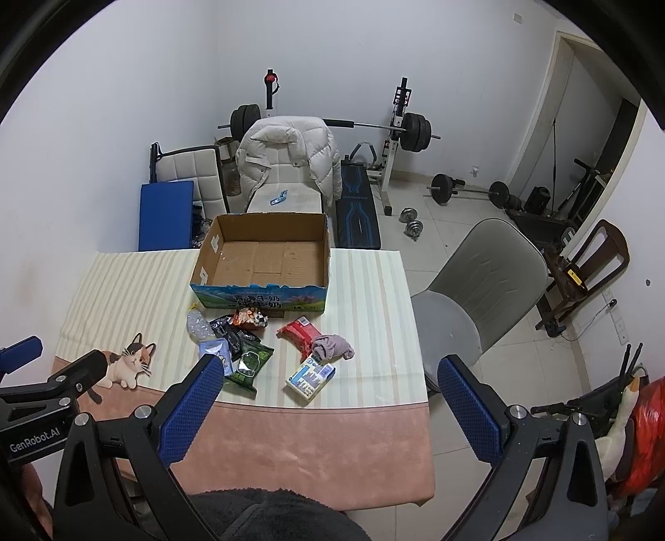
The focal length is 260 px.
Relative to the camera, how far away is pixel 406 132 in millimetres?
1604

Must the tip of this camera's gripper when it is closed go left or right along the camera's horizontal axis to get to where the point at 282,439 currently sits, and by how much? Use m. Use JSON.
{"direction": "left", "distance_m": 0.102}

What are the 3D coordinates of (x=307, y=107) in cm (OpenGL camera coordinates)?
(-19.0, 142.6, -176.4)

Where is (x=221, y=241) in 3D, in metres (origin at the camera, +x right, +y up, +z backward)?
(-0.334, 0.124, -0.732)

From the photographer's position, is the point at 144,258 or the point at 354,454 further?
the point at 144,258

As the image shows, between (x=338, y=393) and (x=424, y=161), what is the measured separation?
234.8cm

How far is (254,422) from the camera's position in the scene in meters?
0.477

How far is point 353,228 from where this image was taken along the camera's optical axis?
1710mm

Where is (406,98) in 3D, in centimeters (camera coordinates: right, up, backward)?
(54.5, 132.4, -145.8)

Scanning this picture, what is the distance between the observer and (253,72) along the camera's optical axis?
144.8 cm

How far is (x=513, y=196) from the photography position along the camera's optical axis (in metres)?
2.201

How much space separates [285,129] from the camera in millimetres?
1218

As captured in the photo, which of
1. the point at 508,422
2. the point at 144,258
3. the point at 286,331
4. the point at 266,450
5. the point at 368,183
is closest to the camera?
the point at 508,422

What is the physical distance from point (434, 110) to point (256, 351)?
2.298 metres

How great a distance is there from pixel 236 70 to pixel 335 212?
1.456 metres

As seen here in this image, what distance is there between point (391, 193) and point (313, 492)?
2261mm

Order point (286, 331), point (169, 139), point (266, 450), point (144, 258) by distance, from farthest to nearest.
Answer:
point (169, 139) > point (144, 258) > point (286, 331) > point (266, 450)

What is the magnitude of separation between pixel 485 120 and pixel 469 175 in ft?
2.149

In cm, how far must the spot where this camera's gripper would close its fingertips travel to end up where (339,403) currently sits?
45.5

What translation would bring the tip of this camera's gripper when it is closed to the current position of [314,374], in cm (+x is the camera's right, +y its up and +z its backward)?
(-3.5, -15.7, -38.3)

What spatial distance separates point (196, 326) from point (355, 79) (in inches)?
80.64

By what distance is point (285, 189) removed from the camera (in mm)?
1443

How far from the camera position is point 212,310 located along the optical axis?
0.628m

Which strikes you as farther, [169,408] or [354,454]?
[354,454]

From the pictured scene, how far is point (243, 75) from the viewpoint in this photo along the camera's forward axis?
4.762 ft

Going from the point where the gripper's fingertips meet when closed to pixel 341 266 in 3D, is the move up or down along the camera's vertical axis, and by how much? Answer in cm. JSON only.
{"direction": "up", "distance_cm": 8.1}
